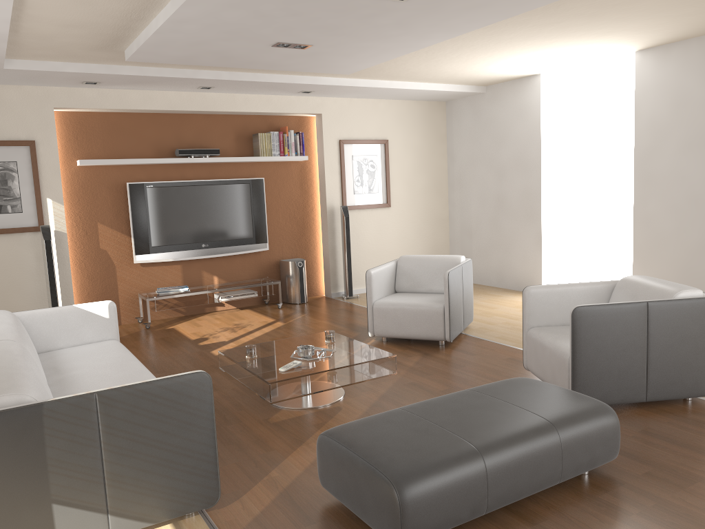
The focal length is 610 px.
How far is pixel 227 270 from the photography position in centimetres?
734

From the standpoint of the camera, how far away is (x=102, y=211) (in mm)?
6567

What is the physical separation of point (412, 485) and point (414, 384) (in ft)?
6.72

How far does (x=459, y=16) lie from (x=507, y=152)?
12.1 feet

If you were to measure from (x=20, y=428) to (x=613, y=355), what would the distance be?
3046mm

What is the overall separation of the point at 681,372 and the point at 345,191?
192 inches

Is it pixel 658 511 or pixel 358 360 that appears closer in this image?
pixel 658 511

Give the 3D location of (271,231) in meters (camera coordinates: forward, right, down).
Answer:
(7.59, -1.01, -0.41)

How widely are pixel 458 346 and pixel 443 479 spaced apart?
2.96 meters

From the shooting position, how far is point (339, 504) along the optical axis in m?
2.72

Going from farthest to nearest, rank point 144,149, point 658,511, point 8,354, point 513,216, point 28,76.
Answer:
point 513,216 > point 144,149 > point 28,76 > point 8,354 > point 658,511

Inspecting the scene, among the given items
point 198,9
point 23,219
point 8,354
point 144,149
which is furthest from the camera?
point 144,149

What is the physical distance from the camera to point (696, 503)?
8.52ft

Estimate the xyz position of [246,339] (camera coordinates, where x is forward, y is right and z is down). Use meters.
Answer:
(5.82, -1.01, 0.72)

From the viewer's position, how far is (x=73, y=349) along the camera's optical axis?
4222 mm

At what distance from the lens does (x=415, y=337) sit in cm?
529

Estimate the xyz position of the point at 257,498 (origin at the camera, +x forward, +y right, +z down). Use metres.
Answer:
(2.81, -0.44, 1.08)

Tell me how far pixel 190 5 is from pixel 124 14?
2.20 ft

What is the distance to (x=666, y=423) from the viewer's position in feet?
11.2

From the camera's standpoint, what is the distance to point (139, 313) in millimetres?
6855

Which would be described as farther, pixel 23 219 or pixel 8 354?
pixel 23 219

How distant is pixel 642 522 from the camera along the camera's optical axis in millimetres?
2474

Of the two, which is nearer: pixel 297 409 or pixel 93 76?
pixel 297 409
